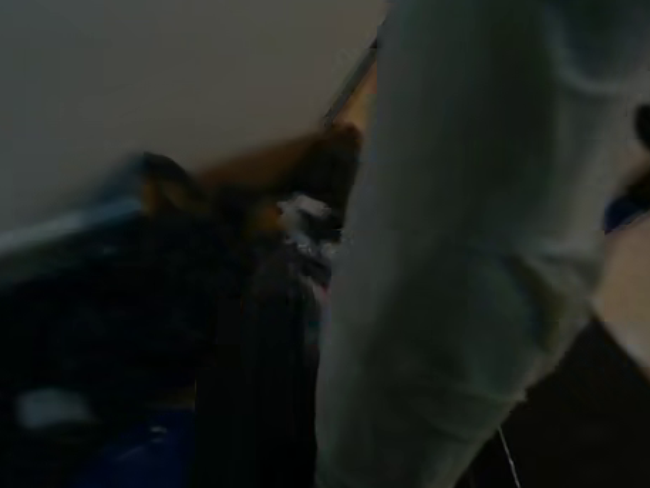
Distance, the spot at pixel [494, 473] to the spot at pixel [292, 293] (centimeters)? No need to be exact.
approx 3 centimeters
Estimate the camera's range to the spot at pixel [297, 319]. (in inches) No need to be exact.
About 3 inches.
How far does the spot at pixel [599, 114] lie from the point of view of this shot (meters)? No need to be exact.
Roughly 0.05 meters from the viewpoint.
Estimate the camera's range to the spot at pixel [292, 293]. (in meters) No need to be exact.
Maybe 0.08 meters.
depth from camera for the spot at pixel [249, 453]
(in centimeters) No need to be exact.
7 centimeters from the camera.
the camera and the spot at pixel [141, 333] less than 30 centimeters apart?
No
